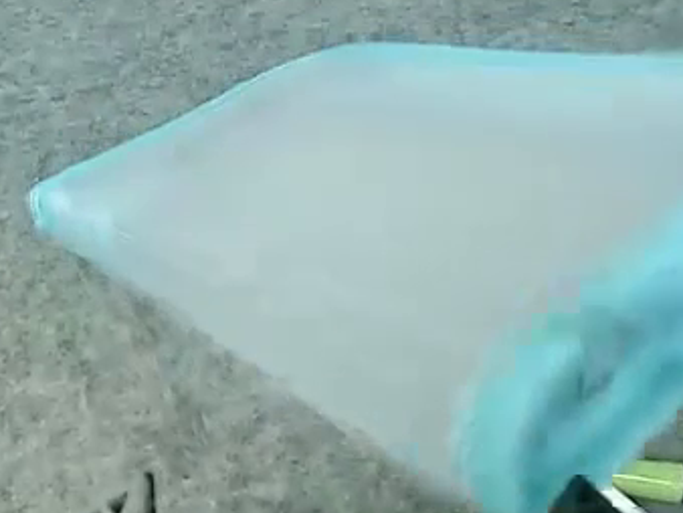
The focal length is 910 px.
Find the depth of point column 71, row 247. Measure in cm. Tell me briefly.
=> In this image, the depth of point column 71, row 247 is roughly 31.2 centimeters.
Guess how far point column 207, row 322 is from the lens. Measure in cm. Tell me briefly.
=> From where the picture was taken, point column 207, row 322 is about 28.6 centimeters away.
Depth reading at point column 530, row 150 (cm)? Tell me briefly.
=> The range from the camera to point column 530, row 150 is 27.5 centimeters.
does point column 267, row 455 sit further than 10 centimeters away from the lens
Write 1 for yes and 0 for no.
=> 1
